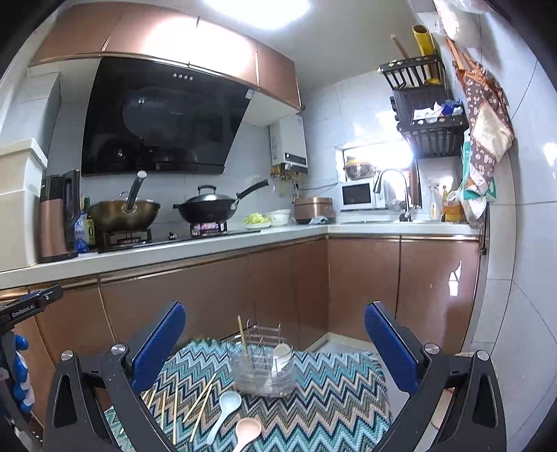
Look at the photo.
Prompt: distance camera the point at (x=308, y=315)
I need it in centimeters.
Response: 116.1 centimeters.

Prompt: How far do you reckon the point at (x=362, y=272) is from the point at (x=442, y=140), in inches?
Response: 36.8 inches.

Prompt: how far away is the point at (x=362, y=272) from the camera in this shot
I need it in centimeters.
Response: 112.8 centimeters.

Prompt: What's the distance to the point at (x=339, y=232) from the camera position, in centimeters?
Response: 120.3 centimeters.

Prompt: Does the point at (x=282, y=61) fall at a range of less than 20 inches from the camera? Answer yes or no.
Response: No.

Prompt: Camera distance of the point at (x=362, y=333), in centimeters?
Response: 115.7 centimeters.

